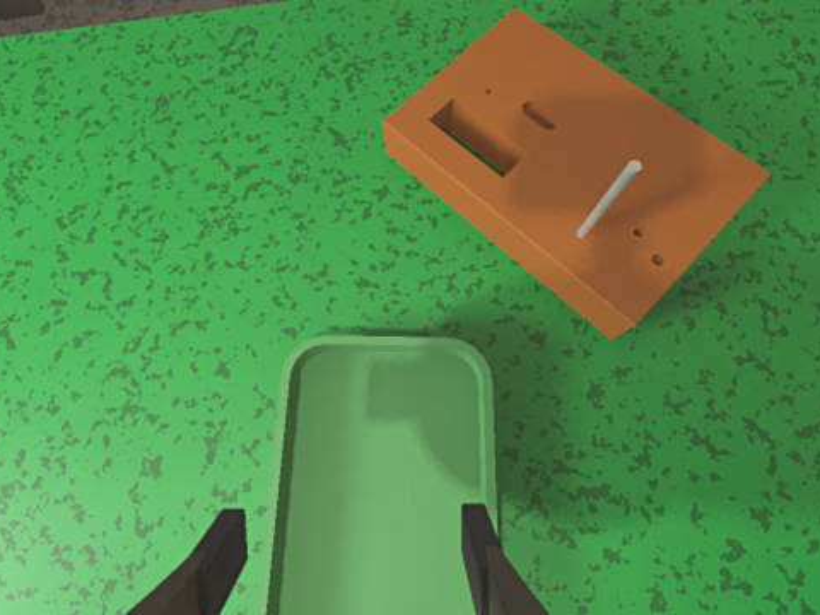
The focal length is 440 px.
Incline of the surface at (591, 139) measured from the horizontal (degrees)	0
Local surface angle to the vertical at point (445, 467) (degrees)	90
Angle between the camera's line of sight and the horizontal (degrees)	73
